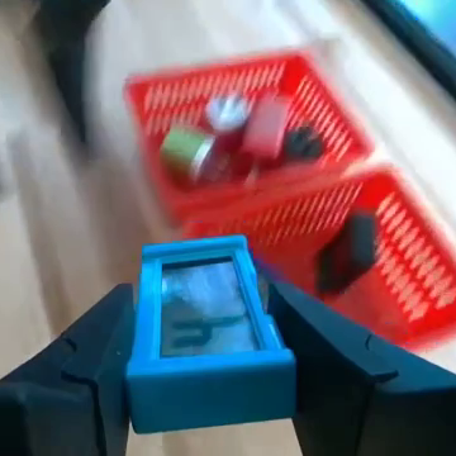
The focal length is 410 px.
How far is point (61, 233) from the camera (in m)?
0.301
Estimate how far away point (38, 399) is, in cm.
4.0
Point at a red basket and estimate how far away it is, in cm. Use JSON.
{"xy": [169, 95], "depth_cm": 31.9}
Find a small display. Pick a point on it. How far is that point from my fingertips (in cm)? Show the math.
Where the fingertips would meet: at (209, 296), depth ≈ 10.9 cm
Small display: at (208, 328), depth ≈ 9.4 cm
Ahead = object depth - fingertip depth = 9.4 - 10.9 = -1.5 cm
Right of the fingertips ≈ -0.2 cm
Down from the fingertips ≈ 0.5 cm
Total distance = √(ahead² + right² + down²) = √((-1.5)² + (-0.2)² + 0.5²) = 1.6 cm
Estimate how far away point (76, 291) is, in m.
0.281
